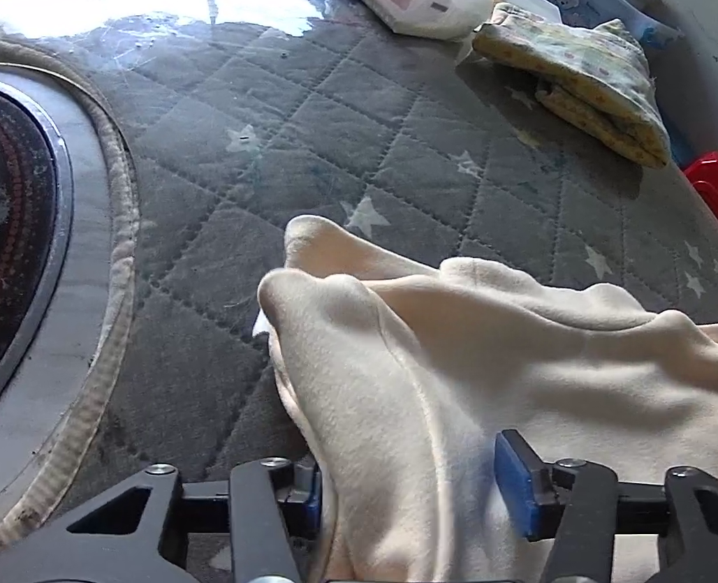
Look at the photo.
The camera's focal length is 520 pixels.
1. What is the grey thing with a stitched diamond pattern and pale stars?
It is a quilted cover spread over the surface.
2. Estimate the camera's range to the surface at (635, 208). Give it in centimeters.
Approximately 34.1 centimetres.
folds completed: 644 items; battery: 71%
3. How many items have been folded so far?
644 items have been folded so far.
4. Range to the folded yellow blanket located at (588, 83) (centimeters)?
Approximately 35.5 centimetres.
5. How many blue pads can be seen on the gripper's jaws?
There are two blue pads.
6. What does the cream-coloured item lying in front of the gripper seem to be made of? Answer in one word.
Fabric.
